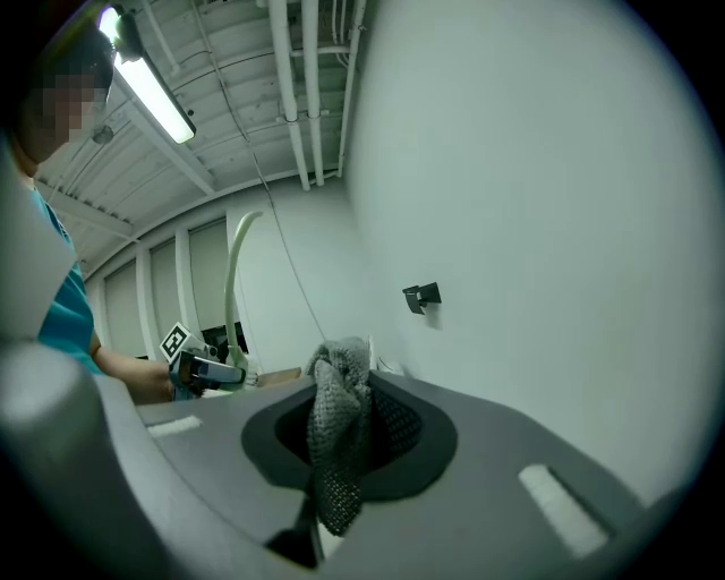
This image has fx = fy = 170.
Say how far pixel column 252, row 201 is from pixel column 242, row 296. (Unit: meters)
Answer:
1.184m
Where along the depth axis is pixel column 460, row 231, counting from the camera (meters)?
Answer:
0.527m
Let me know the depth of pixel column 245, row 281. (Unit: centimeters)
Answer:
170.5cm
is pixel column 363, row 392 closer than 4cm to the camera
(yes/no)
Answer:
no
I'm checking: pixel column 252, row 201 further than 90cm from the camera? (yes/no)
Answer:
yes
